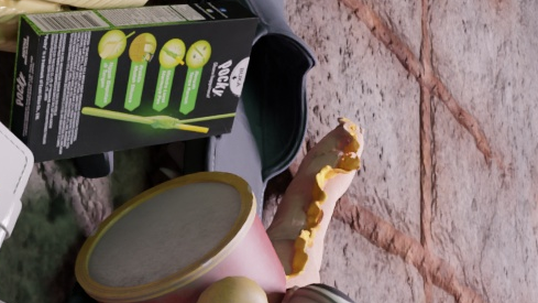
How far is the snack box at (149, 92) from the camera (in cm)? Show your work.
Edges: (13, 88), (247, 70)
Real size ≈ 14.0 cm
Size in the image = √((247 - 13)² + (88 - 70)²) = 235 px
Focal length ≈ 1010 px
Distance = focal length · real size / size in the image = 1010 · 14.0 / 235 = 60.2 cm
